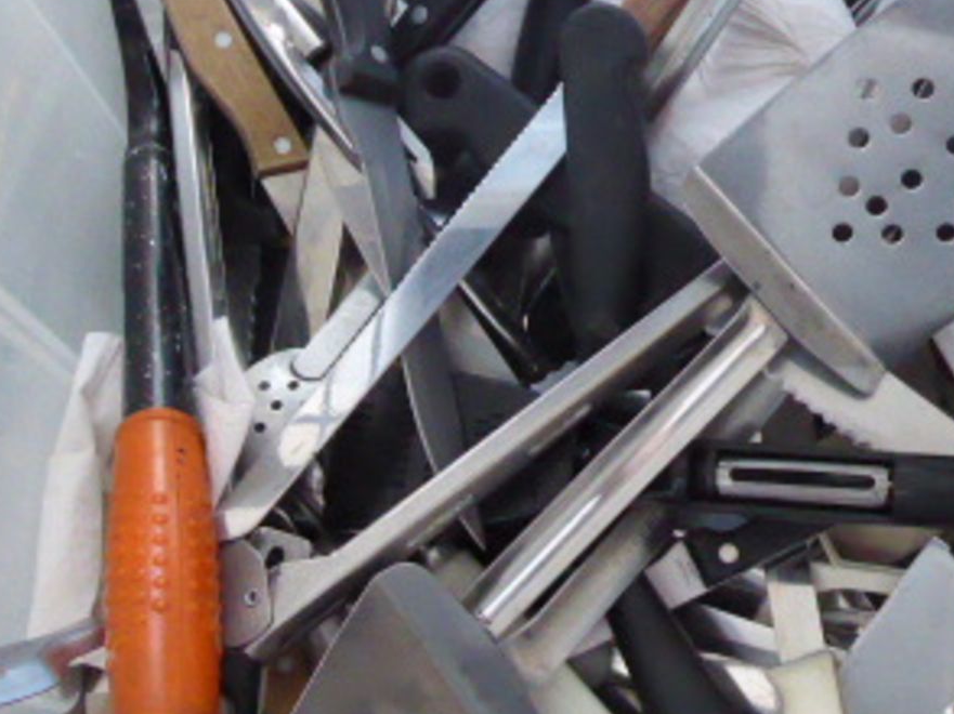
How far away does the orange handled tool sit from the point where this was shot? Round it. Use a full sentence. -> In camera coordinates, the orange handled tool has a depth of 23 inches.
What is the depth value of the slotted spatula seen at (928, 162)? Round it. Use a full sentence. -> The slotted spatula seen at (928, 162) has a depth from the camera of 23 inches.
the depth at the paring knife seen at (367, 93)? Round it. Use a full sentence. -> The distance between the lens and the paring knife seen at (367, 93) is 27 inches.
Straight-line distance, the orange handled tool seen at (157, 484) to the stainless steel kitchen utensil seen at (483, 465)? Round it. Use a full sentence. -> As the crow flies, the orange handled tool seen at (157, 484) to the stainless steel kitchen utensil seen at (483, 465) is 4 inches.
